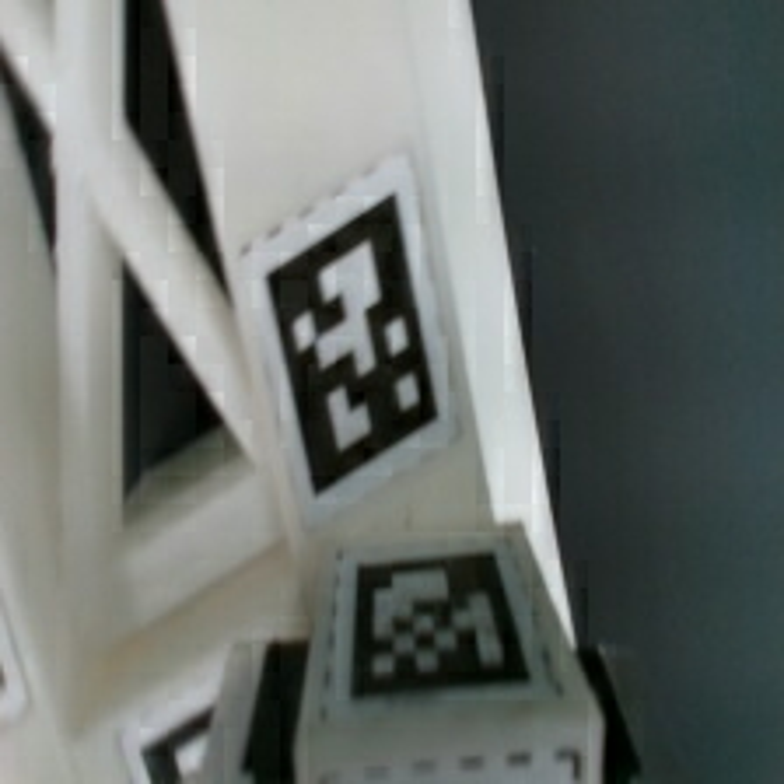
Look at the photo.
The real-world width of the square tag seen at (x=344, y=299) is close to 2.7 cm.
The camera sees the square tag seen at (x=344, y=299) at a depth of 8.2 cm.
